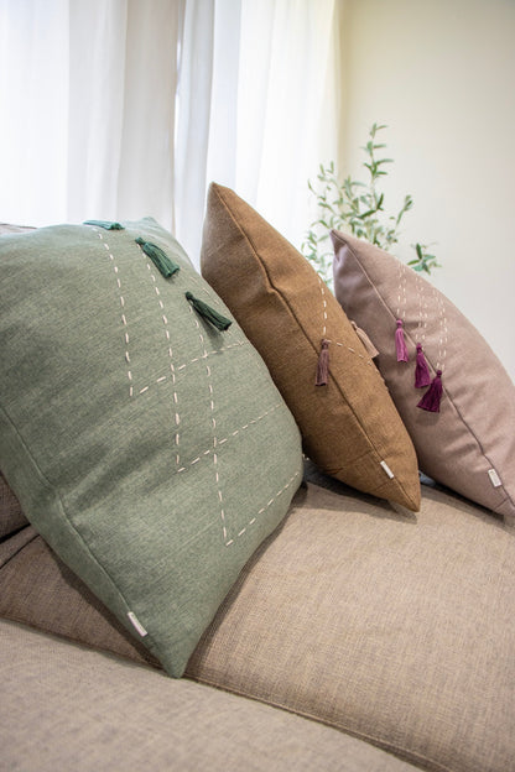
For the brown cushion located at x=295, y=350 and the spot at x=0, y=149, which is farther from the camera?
The spot at x=0, y=149 is deeper.
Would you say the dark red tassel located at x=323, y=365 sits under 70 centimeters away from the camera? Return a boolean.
False
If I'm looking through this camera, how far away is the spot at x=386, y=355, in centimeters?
The camera is 135.3 centimeters from the spot at x=386, y=355.
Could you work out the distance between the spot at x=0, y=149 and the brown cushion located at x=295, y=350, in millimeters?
Close to 759 millimeters.
